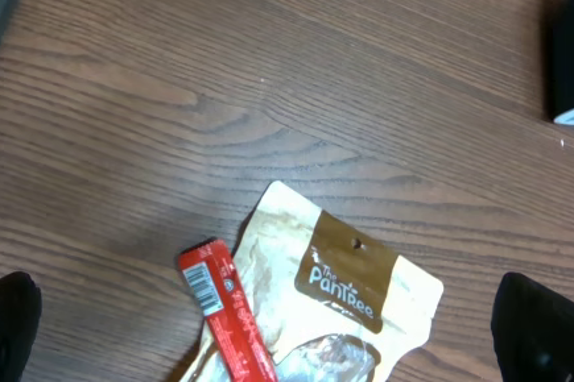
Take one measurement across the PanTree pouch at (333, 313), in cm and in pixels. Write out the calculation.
True size ≈ 13.8 cm
Endpoints: (235, 254), (402, 355)
Apparent size = √((402 - 235)² + (355 - 254)²) = 195 px
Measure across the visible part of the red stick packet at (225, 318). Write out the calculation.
True size ≈ 2.8 cm
Endpoints: (209, 325), (249, 309)
Apparent size = √((249 - 209)² + (325 - 309)²) = 43 px
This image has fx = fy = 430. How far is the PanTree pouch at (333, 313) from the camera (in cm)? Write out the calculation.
Distance from the camera = focal length × true size / apparent size = 430 × 13.8 / 195 = 30.4 cm
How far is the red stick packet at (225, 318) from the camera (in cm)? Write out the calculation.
Distance from the camera = focal length × true size / apparent size = 430 × 2.8 / 43 = 28.0 cm
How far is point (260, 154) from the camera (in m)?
0.31
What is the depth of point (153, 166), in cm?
29.7
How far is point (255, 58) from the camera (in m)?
0.32
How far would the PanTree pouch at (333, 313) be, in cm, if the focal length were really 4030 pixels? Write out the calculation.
Distance from the camera = focal length × true size / apparent size = 4030 × 13.8 / 195 = 285.2 cm
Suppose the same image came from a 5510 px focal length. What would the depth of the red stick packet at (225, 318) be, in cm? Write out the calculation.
Distance from the camera = focal length × true size / apparent size = 5510 × 2.8 / 43 = 358.8 cm
